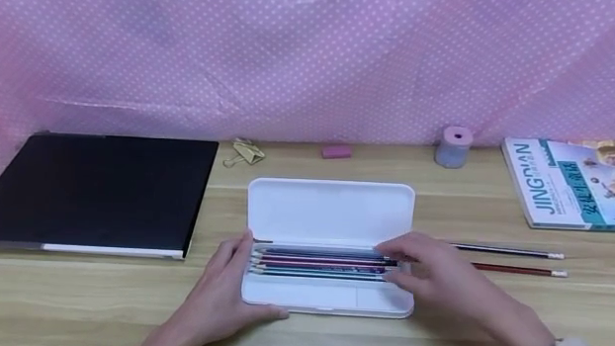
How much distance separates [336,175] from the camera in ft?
2.234

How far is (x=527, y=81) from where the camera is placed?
0.613 m

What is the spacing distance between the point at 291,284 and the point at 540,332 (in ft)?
0.863

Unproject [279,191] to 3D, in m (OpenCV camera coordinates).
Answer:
(-0.034, 0.026, 0.562)

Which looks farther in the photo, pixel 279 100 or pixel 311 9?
pixel 279 100

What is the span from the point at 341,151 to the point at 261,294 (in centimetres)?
26.5

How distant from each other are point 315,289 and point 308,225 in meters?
0.085

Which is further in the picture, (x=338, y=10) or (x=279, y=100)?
(x=279, y=100)

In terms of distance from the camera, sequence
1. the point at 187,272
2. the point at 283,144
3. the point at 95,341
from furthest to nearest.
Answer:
the point at 283,144 > the point at 187,272 > the point at 95,341

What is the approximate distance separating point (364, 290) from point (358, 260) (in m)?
0.045

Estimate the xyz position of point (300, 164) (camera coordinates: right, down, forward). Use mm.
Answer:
(-10, -14, 698)

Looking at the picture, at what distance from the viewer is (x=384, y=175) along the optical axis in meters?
0.678

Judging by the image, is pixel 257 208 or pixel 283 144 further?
pixel 283 144

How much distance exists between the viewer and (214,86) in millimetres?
630

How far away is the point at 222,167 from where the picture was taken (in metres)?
0.686

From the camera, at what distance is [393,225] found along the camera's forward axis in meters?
0.565

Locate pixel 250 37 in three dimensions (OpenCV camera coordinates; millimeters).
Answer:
(-71, -185, 561)

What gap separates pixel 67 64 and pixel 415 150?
52.3cm

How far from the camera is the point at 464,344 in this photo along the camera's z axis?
50.6 centimetres

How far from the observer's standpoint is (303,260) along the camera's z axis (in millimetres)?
576

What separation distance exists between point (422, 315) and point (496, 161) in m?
0.309

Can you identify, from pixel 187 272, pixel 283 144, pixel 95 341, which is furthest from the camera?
pixel 283 144

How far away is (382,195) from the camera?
0.558m
